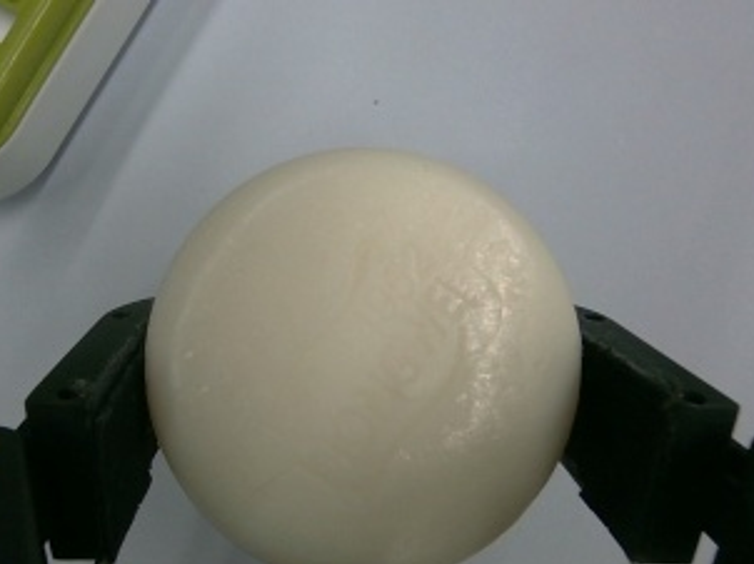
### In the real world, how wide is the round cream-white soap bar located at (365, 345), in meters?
0.060

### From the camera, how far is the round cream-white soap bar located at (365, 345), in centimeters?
7.2

